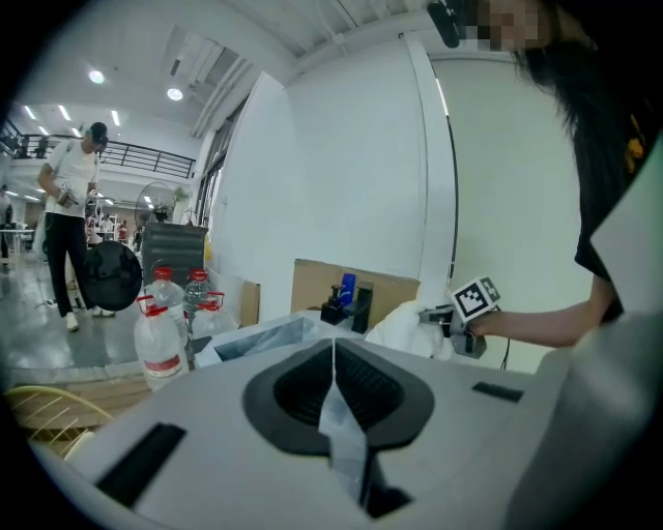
<question>Determine whether the spot at pixel <419, 180> is positioned at a distance of less than 900mm from the camera.
[a] No [b] Yes</question>
<answer>b</answer>
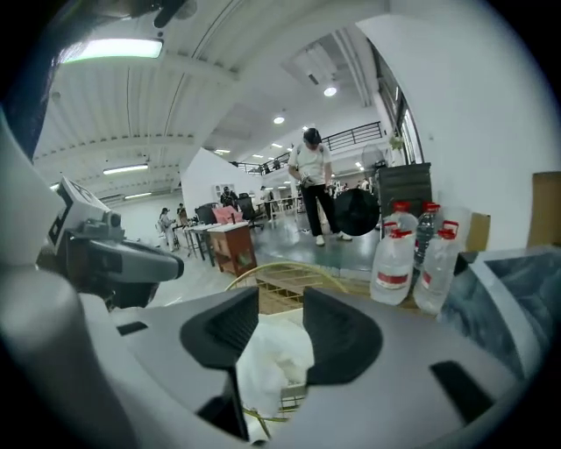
<question>Determine whether the spot at pixel <174, 235> is positioned at a distance of less than 7700mm from the camera.
[a] Yes [b] No</question>
<answer>a</answer>
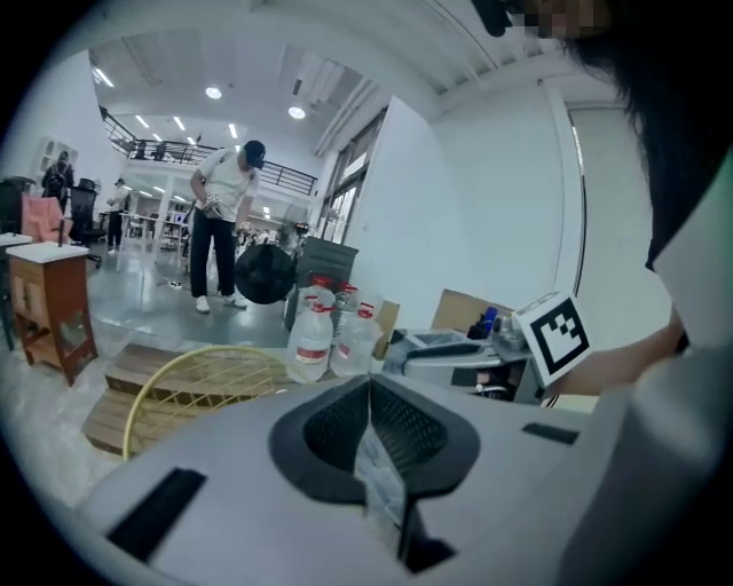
<question>Determine whether the spot at pixel <410, 159> is positioned at a distance of less than 700mm from the camera.
[a] No [b] Yes</question>
<answer>a</answer>
